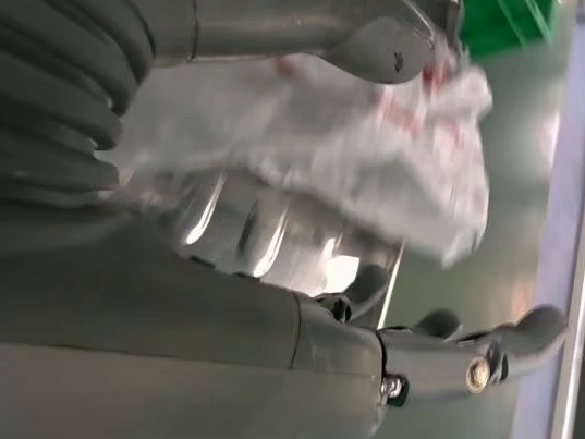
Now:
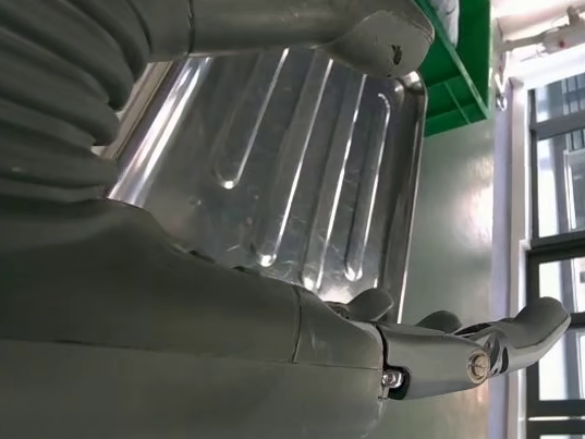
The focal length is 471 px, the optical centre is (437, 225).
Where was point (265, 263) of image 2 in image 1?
[189, 243]
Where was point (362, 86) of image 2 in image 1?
out of view
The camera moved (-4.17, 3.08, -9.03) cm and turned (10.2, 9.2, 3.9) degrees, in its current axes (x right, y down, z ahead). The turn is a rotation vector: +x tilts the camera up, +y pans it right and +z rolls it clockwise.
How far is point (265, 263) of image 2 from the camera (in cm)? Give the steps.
Same point in image 1: (189, 243)
Lens distortion: small
Corrected for the turn = (189, 243) rotated by (-10.2, -9.2, -3.9) degrees = (78, 358)
Disparity in x = 78 − 265 = -187 px
Pixels from centre = 78 − 437 = -359 px
Depth = (focal length × move right − pixels from centre × move ahead) ÷ disparity = (471 × (-4.17) − (-359) × (-9.03)) ÷ (-187) = (-1964.07 − 3241.77) ÷ (-187) = -5205.84 ÷ (-187) = 27.8 cm
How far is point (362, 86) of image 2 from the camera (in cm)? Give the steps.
Same point in image 1: out of view, so can't triangulate
Depth ≈ 41.8 cm
